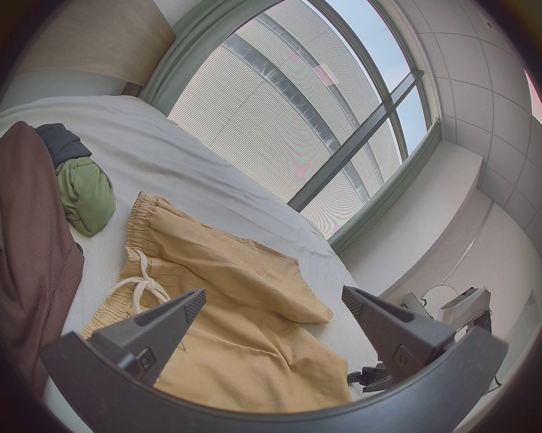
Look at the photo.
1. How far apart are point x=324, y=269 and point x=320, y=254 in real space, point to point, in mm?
156 millimeters
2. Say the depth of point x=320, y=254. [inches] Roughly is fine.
33 inches
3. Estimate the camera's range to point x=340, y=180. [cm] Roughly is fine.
143 centimeters
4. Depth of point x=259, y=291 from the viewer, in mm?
205 millimeters
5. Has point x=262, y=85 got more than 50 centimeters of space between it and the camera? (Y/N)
Y
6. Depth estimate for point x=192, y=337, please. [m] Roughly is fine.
0.13 meters
